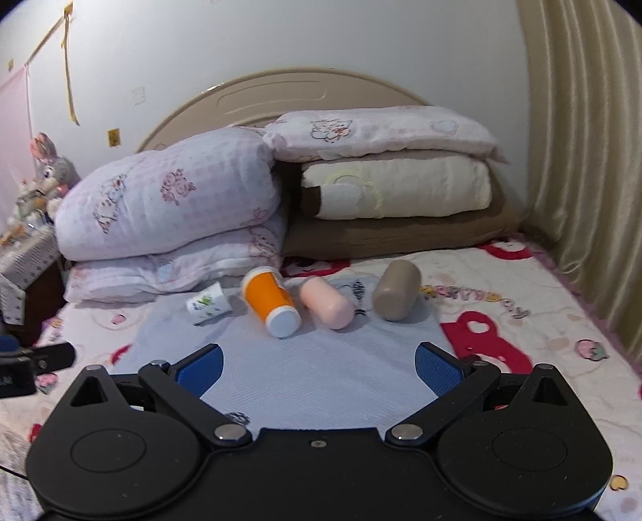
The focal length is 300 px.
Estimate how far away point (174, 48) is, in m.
0.84
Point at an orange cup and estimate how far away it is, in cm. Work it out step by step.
Position in the image: (266, 295)
Edge pixels: (254, 311), (289, 293)
Apparent size = √((289 - 254)² + (311 - 293)²) = 39 px
Real size ≈ 7.2 cm
Distance = focal length · real size / apparent size = 300 · 7.2 / 39 = 55.4 cm
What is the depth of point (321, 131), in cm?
64.8
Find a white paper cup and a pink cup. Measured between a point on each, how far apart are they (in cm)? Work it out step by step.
White paper cup: pixel (210, 303), depth ≈ 55.6 cm
Pink cup: pixel (319, 297), depth ≈ 52.5 cm
Difference across the image ≈ 21.2 cm
Depth difference = 55.6 - 52.5 = 3.1 cm
Distance = √(difference across the image² + depth difference²) = √(21.2² + 3.1²) = 21.4 cm
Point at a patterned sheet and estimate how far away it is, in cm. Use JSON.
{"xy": [504, 310], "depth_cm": 52.7}
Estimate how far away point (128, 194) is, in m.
0.56
